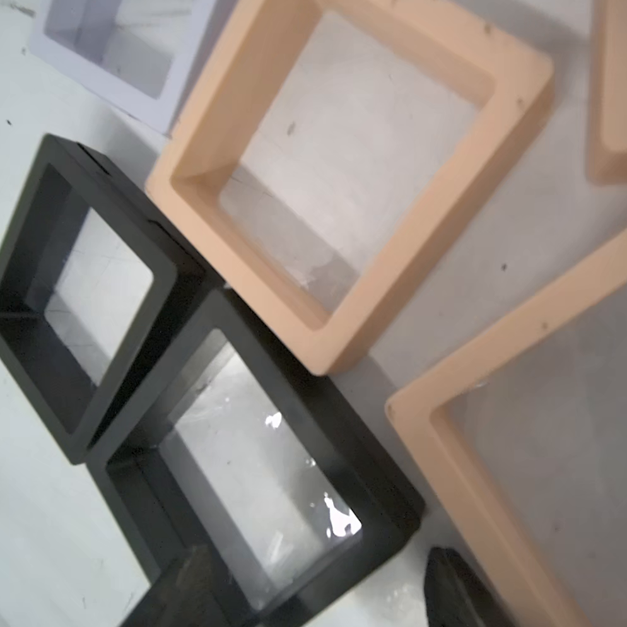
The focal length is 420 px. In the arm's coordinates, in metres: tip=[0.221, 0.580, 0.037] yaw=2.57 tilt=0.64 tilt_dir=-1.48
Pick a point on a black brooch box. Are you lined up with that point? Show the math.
Black brooch box: pixel (251, 451)
Going straight down, the gripper lands at: (321, 572)
Error right in the image ≈ -0.029 m
Error up in the image ≈ 0.018 m
Image right, in the arm's axes = (cos(yaw), sin(yaw)) = (cos(2.57), sin(2.57)) = (-0.841, 0.541)
Image up, in the arm's axes = (-sin(yaw), cos(yaw)) = (-0.541, -0.841)
Move = error right × image right + error up × image up = -0.029 × (-0.841, 0.541) + 0.018 × (-0.541, -0.841) = (0.015, -0.031) m
New position = tip + move = (0.221, 0.580) + (0.015, -0.031) = (0.236, 0.549) m
Distance to move = √(0.015² + (-0.031)²) = 0.034 m
Lined up (within 0.02 m)? 0.034 ≥ 0.02, so no
